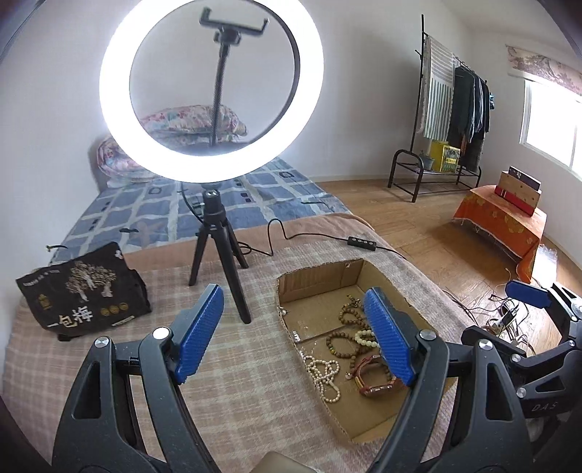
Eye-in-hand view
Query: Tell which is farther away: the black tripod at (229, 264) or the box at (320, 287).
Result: box
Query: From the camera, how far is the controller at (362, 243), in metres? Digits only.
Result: 0.508
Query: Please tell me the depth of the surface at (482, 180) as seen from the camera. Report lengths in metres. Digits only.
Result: 2.099
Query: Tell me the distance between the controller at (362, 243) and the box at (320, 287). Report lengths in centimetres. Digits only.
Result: 19.0
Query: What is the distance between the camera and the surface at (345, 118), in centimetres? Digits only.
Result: 164.5
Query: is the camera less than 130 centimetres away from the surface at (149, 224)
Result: Yes.
